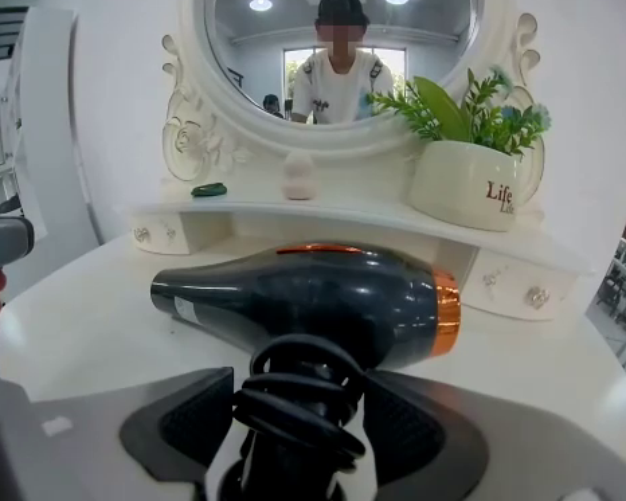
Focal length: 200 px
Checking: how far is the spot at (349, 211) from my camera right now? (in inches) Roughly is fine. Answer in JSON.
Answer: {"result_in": 8}
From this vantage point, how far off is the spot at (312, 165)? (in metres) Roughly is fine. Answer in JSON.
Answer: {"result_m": 0.22}
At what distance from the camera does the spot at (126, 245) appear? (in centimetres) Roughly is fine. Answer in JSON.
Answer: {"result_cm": 33}
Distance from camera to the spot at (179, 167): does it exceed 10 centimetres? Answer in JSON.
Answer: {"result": true}
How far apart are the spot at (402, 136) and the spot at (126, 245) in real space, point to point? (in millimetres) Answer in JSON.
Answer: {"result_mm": 537}
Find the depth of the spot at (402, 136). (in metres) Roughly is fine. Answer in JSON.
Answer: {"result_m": 0.24}
